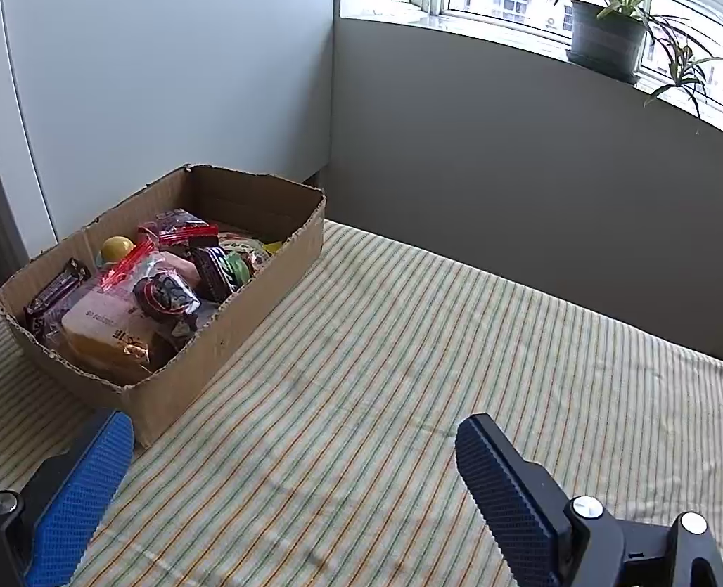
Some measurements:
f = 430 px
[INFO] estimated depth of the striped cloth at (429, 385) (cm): 30.6
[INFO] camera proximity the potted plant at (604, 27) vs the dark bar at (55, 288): dark bar
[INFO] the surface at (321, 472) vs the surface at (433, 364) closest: surface at (321, 472)
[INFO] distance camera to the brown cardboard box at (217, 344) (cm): 26.5
